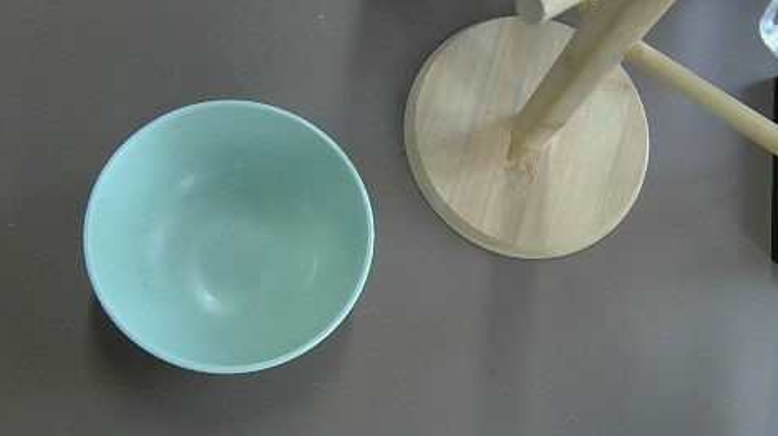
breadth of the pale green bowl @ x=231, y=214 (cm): 13.3
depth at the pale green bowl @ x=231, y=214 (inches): 16.2
